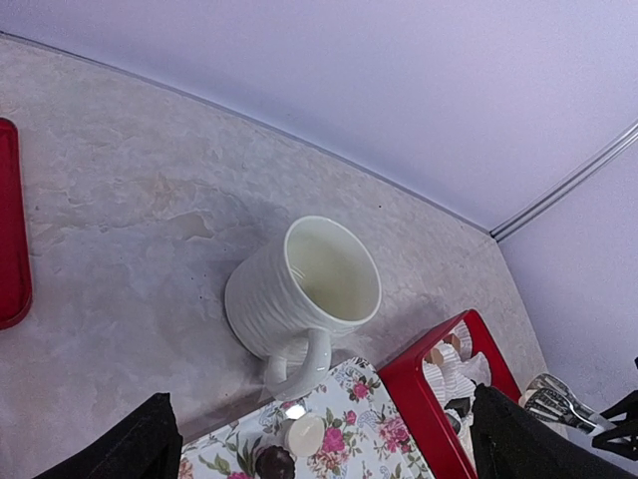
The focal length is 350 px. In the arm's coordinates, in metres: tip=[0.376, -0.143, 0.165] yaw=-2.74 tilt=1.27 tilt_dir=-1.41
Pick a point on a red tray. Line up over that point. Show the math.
Red tray: at (14, 251)
Going straight down, the gripper lands at: (178, 452)
Offset right in the image ≈ -0.149 m
Offset up in the image ≈ 0.089 m
Image right, in the arm's axes = (cos(yaw), sin(yaw)) = (cos(-2.74), sin(-2.74)) = (-0.920, -0.391)
Image up, in the arm's axes = (-sin(yaw), cos(yaw)) = (0.391, -0.920)
Move = offset right × image right + offset up × image up = -0.149 × (-0.920, -0.391) + 0.089 × (0.391, -0.920) = (0.172, -0.024) m
Goal = tip + move = (0.376, -0.143) + (0.172, -0.024) = (0.548, -0.167) m
Distance to move = √(0.172² + (-0.024)²) = 0.174 m
Lined up before moving (within 0.02 m)? 0.174 ≥ 0.02, so no
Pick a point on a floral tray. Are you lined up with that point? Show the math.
Floral tray: at (369, 443)
Going straight down, the gripper lands at: (178, 452)
Offset right in the image ≈ 0.166 m
Offset up in the image ≈ 0.025 m
Image right, in the arm's axes = (cos(yaw), sin(yaw)) = (cos(-2.74), sin(-2.74)) = (-0.920, -0.391)
Image up, in the arm's axes = (-sin(yaw), cos(yaw)) = (0.391, -0.920)
Move = offset right × image right + offset up × image up = 0.166 × (-0.920, -0.391) + 0.025 × (0.391, -0.920) = (-0.143, -0.088) m
Goal = tip + move = (0.376, -0.143) + (-0.143, -0.088) = (0.233, -0.231) m
Distance to move = √((-0.143)² + (-0.088)²) = 0.168 m
Lined up (within 0.02 m)? 0.168 ≥ 0.02, so no
